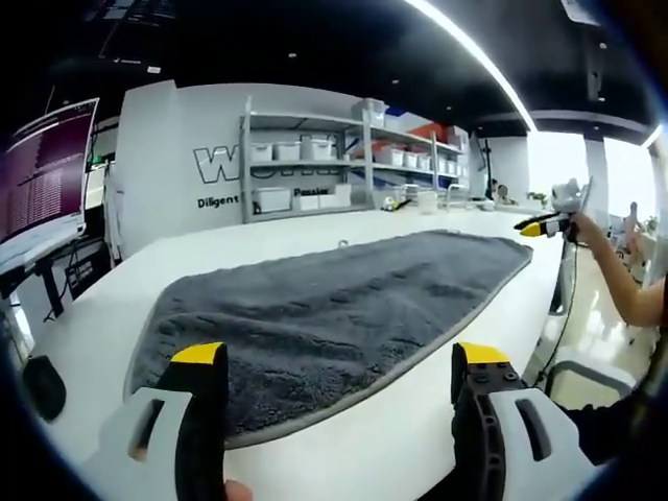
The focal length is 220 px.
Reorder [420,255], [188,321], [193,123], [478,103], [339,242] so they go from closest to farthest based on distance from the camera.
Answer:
[188,321] < [420,255] < [339,242] < [193,123] < [478,103]

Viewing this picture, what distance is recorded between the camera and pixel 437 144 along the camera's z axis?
3.427 meters

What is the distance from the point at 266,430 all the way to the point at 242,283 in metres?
0.235

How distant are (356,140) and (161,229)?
3.048 metres

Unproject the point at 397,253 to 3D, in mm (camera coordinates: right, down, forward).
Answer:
(112, 7, 408)

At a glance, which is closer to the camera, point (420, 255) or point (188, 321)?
point (188, 321)

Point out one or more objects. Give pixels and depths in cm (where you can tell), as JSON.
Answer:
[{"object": "dark grey towel", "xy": [344, 308], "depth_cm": 22.1}, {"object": "white table", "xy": [125, 293]}, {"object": "monitor", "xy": [42, 177]}]

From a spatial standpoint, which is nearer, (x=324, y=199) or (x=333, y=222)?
(x=333, y=222)

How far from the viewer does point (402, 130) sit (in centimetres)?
372.5

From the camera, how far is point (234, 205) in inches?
98.89

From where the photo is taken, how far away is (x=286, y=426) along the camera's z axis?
91 millimetres

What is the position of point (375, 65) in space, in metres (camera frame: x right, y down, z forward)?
(0.502, -2.476, 2.177)

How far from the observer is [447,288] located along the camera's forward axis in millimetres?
246

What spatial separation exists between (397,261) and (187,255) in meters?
0.515

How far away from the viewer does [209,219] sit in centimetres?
238.3

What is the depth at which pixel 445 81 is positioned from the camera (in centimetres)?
247.4

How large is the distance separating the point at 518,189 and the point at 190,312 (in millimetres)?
6725

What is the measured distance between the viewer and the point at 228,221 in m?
2.511
